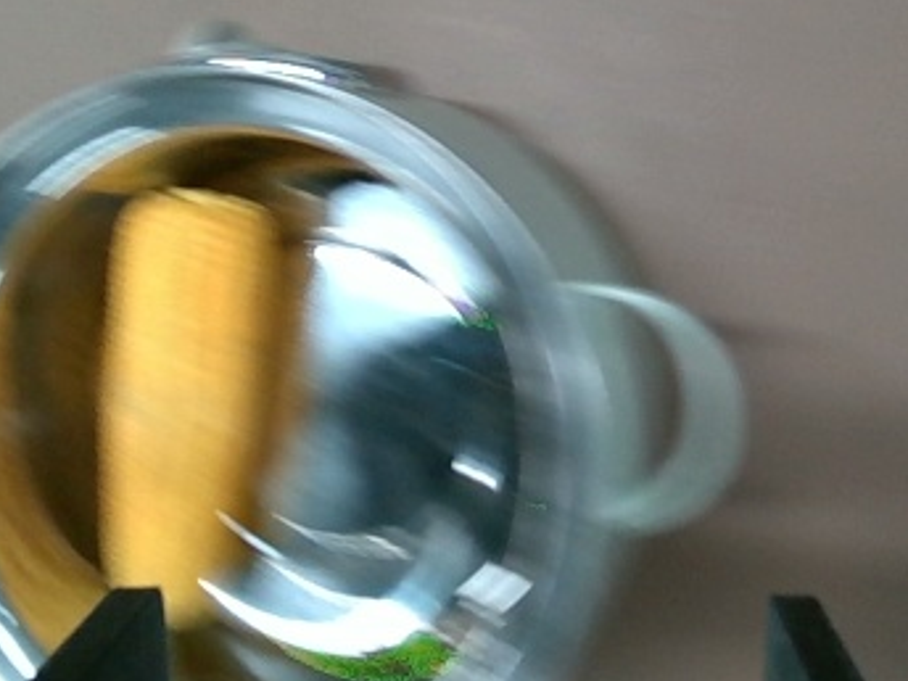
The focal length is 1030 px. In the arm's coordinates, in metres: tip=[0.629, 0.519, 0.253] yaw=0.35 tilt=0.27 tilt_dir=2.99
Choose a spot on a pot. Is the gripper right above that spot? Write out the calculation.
Pot: at (563, 376)
Going straight down, the gripper lands at: (606, 463)
Offset right in the picture ≈ -0.011 m
Offset up in the picture ≈ 0.024 m
Picture right, in the arm's axes = (cos(yaw), sin(yaw)) = (cos(0.35), sin(0.35)) = (0.939, 0.343)
Picture up, in the arm's axes = (-sin(yaw), cos(yaw)) = (-0.343, 0.939)
Move = offset right · picture right + offset up · picture up = -0.011 · (0.939, 0.343) + 0.024 · (-0.343, 0.939) = (-0.019, 0.019) m
New position = tip + move = (0.629, 0.519) + (-0.019, 0.019) = (0.610, 0.538) m
Distance to move = √((-0.019)² + 0.019²) = 0.027 m
Lined up (within 0.02 m)? 0.027 ≥ 0.02, so no
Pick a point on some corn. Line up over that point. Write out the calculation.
Corn: at (183, 376)
Going straight down, the gripper lands at: (606, 463)
Offset right in the picture ≈ -0.154 m
Offset up in the picture ≈ 0.018 m
Picture right, in the arm's axes = (cos(yaw), sin(yaw)) = (cos(0.35), sin(0.35)) = (0.939, 0.343)
Picture up, in the arm's axes = (-sin(yaw), cos(yaw)) = (-0.343, 0.939)
Move = offset right · picture right + offset up · picture up = -0.154 · (0.939, 0.343) + 0.018 · (-0.343, 0.939) = (-0.151, -0.036) m
New position = tip + move = (0.629, 0.519) + (-0.151, -0.036) = (0.478, 0.483) m
Distance to move = √((-0.151)² + (-0.036)²) = 0.155 m
Lined up before the move (within 0.02 m)? 0.155 ≥ 0.02, so no
